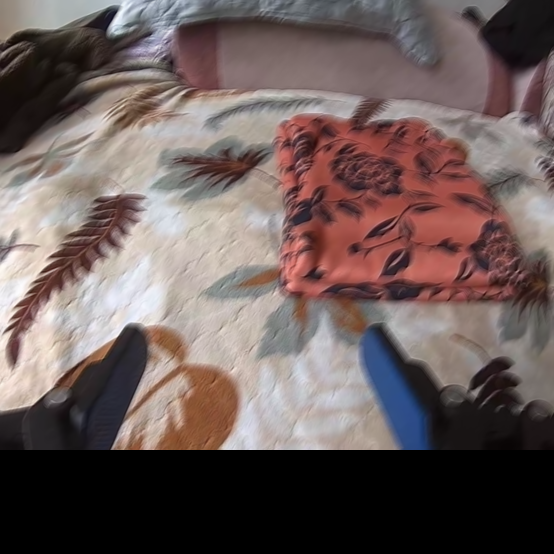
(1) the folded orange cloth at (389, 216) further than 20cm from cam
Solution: Yep.
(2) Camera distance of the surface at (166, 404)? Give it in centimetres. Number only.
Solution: 19.0
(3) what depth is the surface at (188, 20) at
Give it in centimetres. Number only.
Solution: 51.3
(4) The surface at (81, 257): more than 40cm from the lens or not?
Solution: Nope.
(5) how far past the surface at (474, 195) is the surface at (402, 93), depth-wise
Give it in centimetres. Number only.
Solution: 34.3
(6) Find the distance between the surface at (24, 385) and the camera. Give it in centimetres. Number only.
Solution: 17.4
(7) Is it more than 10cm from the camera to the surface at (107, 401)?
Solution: Nope.
